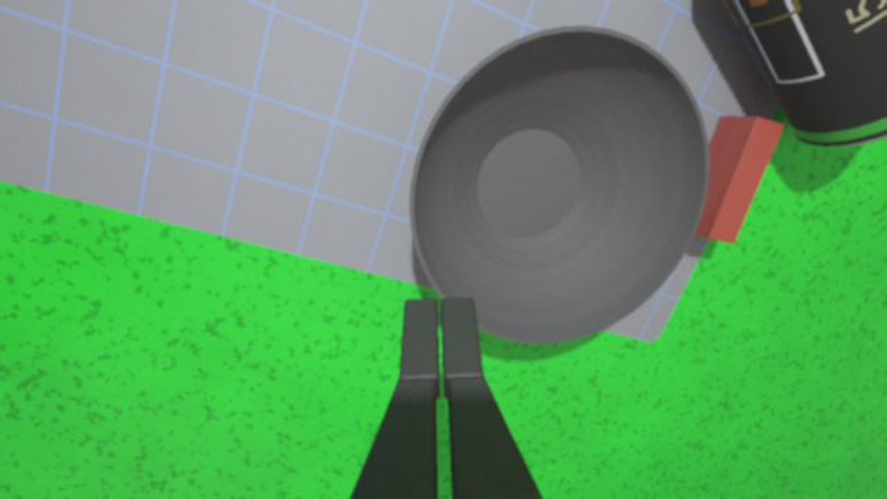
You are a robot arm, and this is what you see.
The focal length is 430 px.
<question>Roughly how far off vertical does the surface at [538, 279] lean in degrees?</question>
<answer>About 47 degrees</answer>
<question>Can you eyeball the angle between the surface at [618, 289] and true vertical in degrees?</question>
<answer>About 33 degrees</answer>
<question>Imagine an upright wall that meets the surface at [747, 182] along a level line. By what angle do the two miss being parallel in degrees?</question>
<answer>About 90 degrees</answer>
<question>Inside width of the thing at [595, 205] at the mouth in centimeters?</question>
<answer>About 14.3 cm</answer>
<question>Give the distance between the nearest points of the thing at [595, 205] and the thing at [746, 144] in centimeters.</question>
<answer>About 4.0 cm</answer>
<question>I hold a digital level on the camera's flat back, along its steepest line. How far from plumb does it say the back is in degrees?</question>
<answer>About 69 degrees</answer>
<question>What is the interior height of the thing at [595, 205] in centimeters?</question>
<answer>About 4.7 cm</answer>
